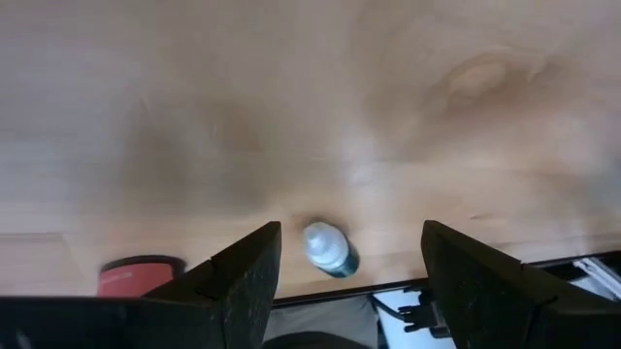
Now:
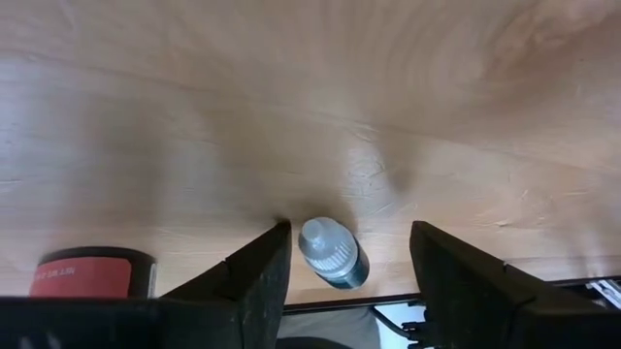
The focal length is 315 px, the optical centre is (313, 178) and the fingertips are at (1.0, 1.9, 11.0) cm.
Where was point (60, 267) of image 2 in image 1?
[120, 272]
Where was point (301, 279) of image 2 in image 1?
[304, 273]
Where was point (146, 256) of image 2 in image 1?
[180, 261]
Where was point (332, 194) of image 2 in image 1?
[325, 205]
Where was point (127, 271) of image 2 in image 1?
[169, 274]
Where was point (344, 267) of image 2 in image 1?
[338, 259]
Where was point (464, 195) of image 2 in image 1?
[434, 198]
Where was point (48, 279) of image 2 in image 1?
[111, 282]
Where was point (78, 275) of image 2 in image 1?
[134, 278]
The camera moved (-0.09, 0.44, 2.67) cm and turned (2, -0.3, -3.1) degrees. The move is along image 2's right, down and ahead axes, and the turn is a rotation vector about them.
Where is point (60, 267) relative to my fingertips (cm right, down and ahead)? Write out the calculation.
In image 1: (120, 272)
Lens distortion: small
Without the rotation = (120, 272) rotated by (-2, 0.3, 3.1) degrees = (115, 273)
Parallax in x = 115 - 60 = 55 px
Pixels from centre = 115 - 313 = -198 px
Depth = (focal length · move right - pixels from centre · move ahead) / parallax = (315 · (-0.09) - (-198) · 2.67) / 55 = (-28.35 - (-528.66)) / 55 = 500.31 / 55 = 9.1 cm
Right of the camera = (x - centre x) · depth / focal length = (60 - 313) · 9.1 / 315 = -7.3 cm
Down from the camera = (y - centre y) · depth / focal length = (267 - 178) · 9.1 / 315 = 2.6 cm
Offset = (right, down, depth) - fingertips = (-7.3, 2.6, 9.1) - (1.0, 1.9, 11.0) = (-8.3, 0.7, -1.9) cm
Between the fingers? no
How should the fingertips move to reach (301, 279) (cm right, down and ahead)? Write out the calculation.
In image 1: (304, 273)
Lens distortion: small
Without the rotation = (304, 273) rotated by (-2, 0.3, 3.1) degrees = (300, 285)
Parallax in y = 285 - 279 = 6 px, too small to triangulate
Estimated depth ≈ 16.4 cm
Right of the camera = (x - centre x) · depth / focal length = (301 - 313) · 16.4 / 315 = -0.6 cm
Down from the camera = (y - centre y) · depth / focal length = (279 - 178) · 16.4 / 315 = 5.3 cm
Offset = (right, down, depth) - fingertips = (-0.6, 5.3, 16.4) - (1.0, 1.9, 11.0) = (-1.6, 3.4, 5.4) cm
Between the fingers? no
